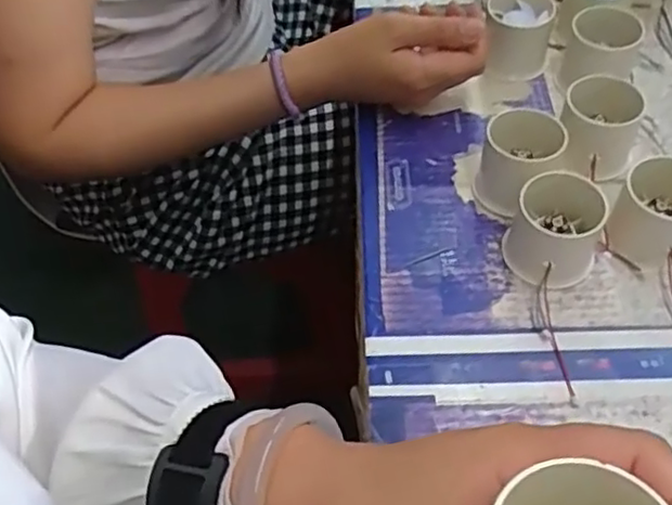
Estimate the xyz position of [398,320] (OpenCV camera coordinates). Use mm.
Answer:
(38, 42, 427)

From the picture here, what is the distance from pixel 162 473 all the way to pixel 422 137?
0.321 meters

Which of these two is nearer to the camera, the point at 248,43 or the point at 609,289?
the point at 609,289

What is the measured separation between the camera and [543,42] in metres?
0.534

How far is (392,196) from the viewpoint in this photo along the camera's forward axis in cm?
48.3

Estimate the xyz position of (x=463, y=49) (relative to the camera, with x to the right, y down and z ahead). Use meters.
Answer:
(0.089, -0.141, 0.481)

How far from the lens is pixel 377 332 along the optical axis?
423mm

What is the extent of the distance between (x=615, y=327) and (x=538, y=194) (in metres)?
0.092

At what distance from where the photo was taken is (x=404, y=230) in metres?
0.470

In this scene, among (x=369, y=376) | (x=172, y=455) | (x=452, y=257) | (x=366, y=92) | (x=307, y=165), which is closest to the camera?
(x=172, y=455)

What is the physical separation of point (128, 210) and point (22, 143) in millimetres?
156

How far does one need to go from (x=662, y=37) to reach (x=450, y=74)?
0.682 ft

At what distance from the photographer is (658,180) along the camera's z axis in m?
0.429

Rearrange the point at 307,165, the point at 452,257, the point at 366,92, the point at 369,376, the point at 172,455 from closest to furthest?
the point at 172,455
the point at 369,376
the point at 452,257
the point at 366,92
the point at 307,165

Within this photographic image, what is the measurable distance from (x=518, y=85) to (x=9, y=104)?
1.261 ft

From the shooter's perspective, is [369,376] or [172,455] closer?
[172,455]

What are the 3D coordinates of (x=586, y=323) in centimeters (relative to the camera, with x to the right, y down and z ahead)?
(15.2, 4.3, 41.9)

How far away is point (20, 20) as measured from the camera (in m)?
0.451

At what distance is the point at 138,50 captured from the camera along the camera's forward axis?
0.579 m

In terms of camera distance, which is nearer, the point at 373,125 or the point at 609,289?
the point at 609,289

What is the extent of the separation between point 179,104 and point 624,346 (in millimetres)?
346

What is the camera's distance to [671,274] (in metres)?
0.429

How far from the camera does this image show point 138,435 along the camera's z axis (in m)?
0.301
